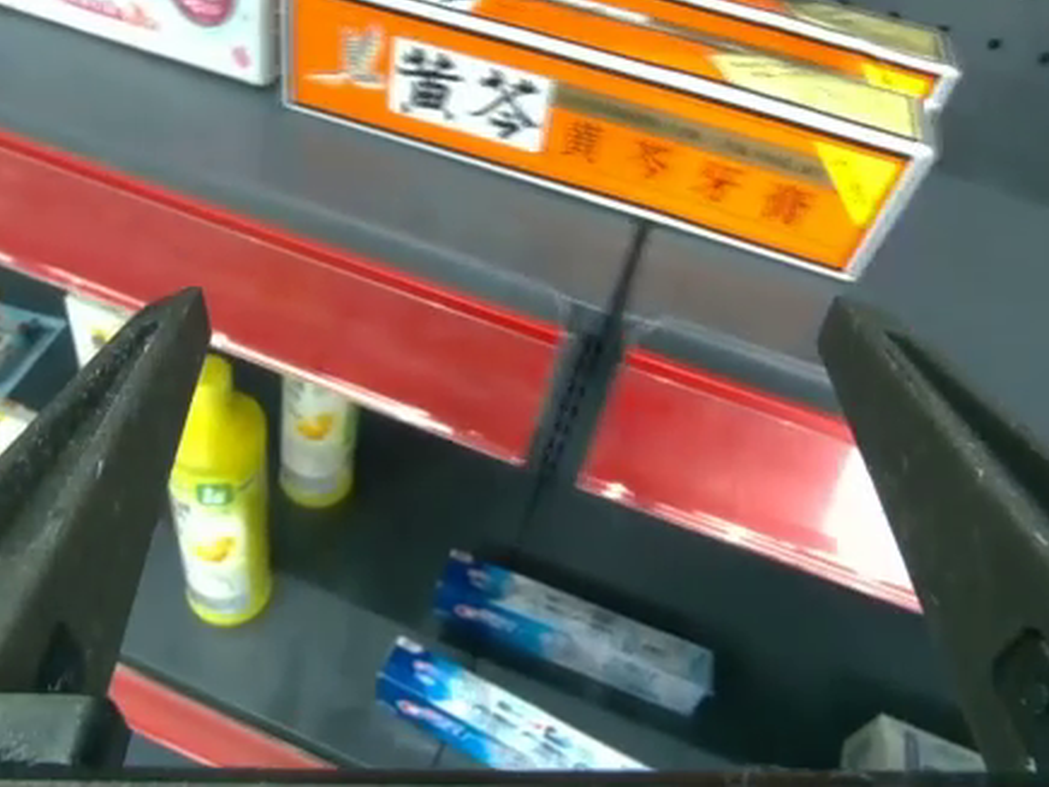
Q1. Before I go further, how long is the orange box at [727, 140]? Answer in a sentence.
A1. The longest measurement of the orange box at [727, 140] is around 19.2 centimeters.

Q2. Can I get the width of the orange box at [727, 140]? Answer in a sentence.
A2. A grasp on the orange box at [727, 140] requires a jaw opening of about 5.2 centimeters.

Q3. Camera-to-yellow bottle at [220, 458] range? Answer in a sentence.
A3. Relative to the camera, the yellow bottle at [220, 458] sits at a depth of 44.3 centimeters.

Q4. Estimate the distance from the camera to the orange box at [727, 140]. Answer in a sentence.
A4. Relative to the camera, the orange box at [727, 140] sits at a depth of 22.6 centimeters.

